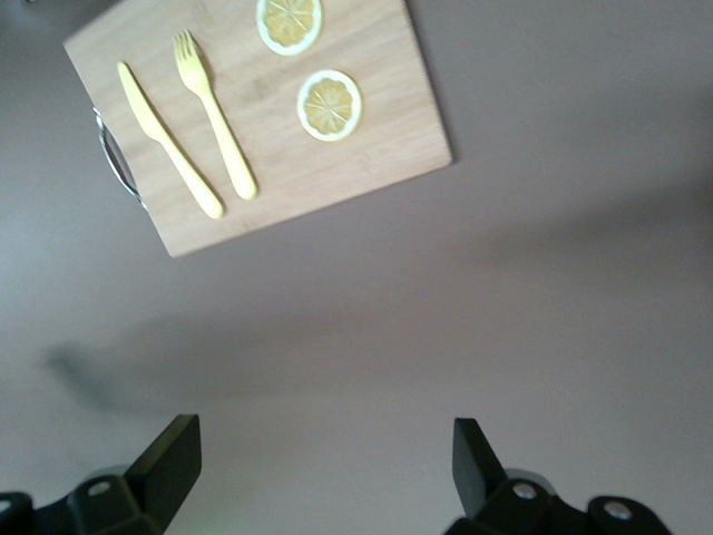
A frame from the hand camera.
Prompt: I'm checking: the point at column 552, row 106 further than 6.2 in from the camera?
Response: Yes.

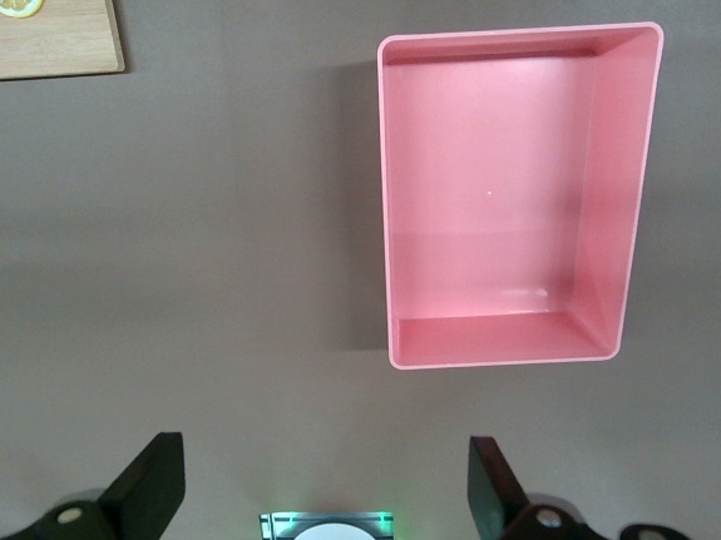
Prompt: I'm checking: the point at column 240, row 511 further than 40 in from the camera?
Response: No.

